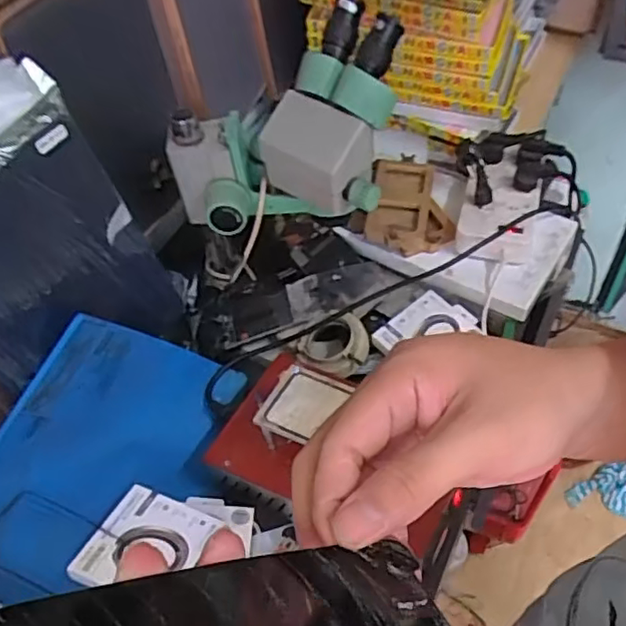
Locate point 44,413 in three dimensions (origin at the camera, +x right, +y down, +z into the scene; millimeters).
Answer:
(-263, 104, 650)

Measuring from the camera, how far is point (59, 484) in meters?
0.653

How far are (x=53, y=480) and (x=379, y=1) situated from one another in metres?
0.764

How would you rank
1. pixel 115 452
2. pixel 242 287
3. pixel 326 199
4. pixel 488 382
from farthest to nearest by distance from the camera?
pixel 242 287, pixel 326 199, pixel 115 452, pixel 488 382

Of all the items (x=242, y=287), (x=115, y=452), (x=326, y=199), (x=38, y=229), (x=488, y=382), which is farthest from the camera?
(x=242, y=287)

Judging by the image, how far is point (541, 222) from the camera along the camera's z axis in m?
0.838

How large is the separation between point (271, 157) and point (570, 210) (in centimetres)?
46.7

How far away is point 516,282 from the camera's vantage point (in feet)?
2.615

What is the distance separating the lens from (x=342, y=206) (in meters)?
0.774

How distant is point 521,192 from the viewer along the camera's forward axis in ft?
2.785

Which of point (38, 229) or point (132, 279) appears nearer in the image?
point (38, 229)

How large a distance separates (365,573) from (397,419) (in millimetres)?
64

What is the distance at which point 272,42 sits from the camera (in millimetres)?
1023

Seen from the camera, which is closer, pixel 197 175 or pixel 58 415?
pixel 58 415

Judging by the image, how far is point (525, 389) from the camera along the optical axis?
0.242m

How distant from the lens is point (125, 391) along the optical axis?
70.8 centimetres

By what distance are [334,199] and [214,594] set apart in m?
0.625

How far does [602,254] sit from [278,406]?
1305mm

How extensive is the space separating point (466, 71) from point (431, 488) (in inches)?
32.87

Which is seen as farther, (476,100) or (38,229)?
(476,100)

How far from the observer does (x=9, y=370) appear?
2.003 ft

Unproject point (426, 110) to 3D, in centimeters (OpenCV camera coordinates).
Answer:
(17.9, -30.5, 99.3)

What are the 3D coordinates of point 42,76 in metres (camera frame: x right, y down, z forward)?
(-0.219, -0.189, 0.591)
